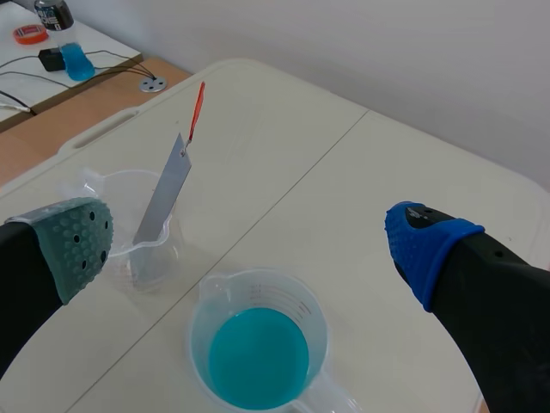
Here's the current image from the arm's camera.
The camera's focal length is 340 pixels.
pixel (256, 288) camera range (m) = 0.26
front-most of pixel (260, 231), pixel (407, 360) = pixel (407, 360)
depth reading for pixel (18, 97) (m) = 0.84
